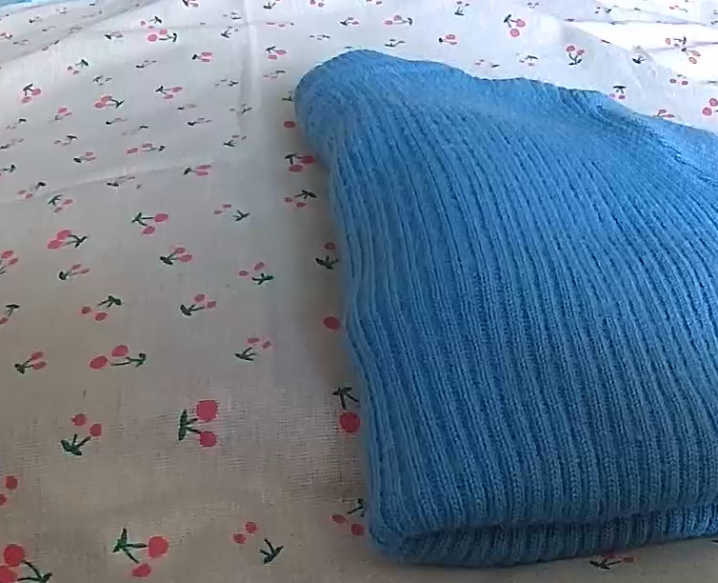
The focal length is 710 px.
(1) distance camera pixel (702, 40)
A. 298 millimetres
B. 180 millimetres
C. 109 millimetres
D. 491 millimetres
Solution: D
(2) what is distance of pixel (640, 554) to the camera
A. 331 millimetres
B. 167 millimetres
Solution: B
(3) What's the 3D distance pixel (640, 554) to pixel (198, 249)?
A. 23 millimetres
B. 46 millimetres
C. 187 millimetres
D. 93 millimetres
Solution: C
(4) Which is nearest the camera out of pixel (516, 287) and pixel (198, 249)?
A. pixel (516, 287)
B. pixel (198, 249)
Solution: A
(5) Give the 3D distance separating pixel (408, 206) and pixel (629, 248).
A. 124 millimetres
B. 40 millimetres
C. 70 millimetres
D. 23 millimetres
Solution: C
(6) how about pixel (629, 248), is it farther than 500 millimetres from the camera
A. Yes
B. No
Solution: B
